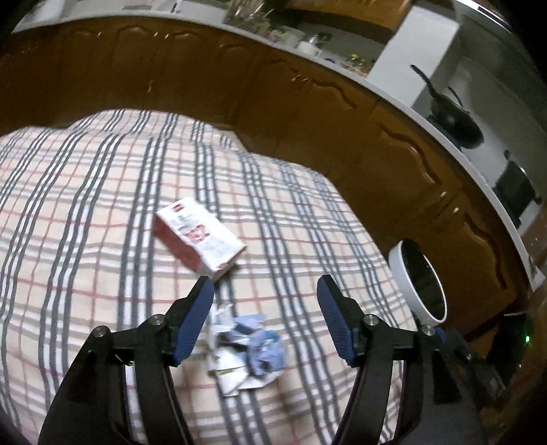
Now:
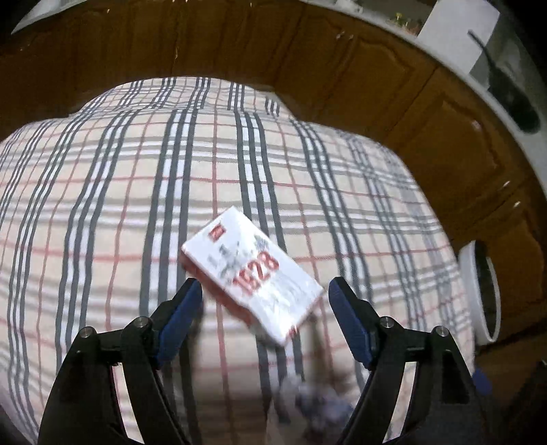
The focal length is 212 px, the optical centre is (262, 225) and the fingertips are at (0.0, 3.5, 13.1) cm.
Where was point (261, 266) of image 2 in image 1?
[204, 229]
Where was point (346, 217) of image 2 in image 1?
[271, 215]
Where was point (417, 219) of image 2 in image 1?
[339, 222]
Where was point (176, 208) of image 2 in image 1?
[151, 200]
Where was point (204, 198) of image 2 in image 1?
[170, 196]
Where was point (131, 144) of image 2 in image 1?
[120, 157]
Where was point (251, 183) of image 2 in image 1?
[202, 190]
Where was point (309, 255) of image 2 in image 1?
[240, 235]
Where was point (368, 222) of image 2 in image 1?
[290, 220]
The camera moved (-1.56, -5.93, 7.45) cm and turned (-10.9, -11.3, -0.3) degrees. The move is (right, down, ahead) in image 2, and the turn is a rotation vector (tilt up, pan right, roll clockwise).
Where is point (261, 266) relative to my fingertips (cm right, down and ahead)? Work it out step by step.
Match in image 1: (204, 229)
Lens distortion: small
With the camera's turn undone = (204, 229) rotated by (10.9, 11.3, 0.3) degrees = (247, 189)
Shift in y = 189 - 266 = -77 px
Pixels from centre = 189 - 225 = -36 px
Depth = (focal length × move down - pixels from centre × move ahead) / shift = (212 × (-5.93) - (-36) × 7.45) / (-77) = (-1257.16 - (-268.2)) / (-77) = -988.96 / (-77) = 12.8 cm
Right of the camera = (x - centre x) × depth / focal length = (261 - 262) × 12.8 / 212 = -0.1 cm
Down from the camera = (y - centre y) × depth / focal length = (266 - 225) × 12.8 / 212 = 2.5 cm
Offset = (right, down, depth) - fingertips = (-0.1, 2.5, 12.8) - (0.0, 3.5, 13.1) = (-0.1, -1.0, -0.3) cm
Between the fingers? yes
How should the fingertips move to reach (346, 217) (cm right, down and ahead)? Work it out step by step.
Match in image 1: (271, 215)
Lens distortion: small
With the camera's turn undone = (271, 215) rotated by (10.9, 11.3, 0.3) degrees = (315, 173)
Shift in y = 173 - 217 = -44 px
Pixels from centre = 173 - 225 = -52 px
Depth = (focal length × move down - pixels from centre × move ahead) / shift = (212 × (-5.93) - (-52) × 7.45) / (-44) = (-1257.16 - (-387.4)) / (-44) = -869.76 / (-44) = 19.8 cm
Right of the camera ≈ 8.3 cm
Down from the camera ≈ -0.8 cm
Offset = (right, down, depth) - fingertips = (8.3, -0.8, 19.8) - (0.0, 3.5, 13.1) = (8.3, -4.3, 6.7) cm
Between the fingers? no
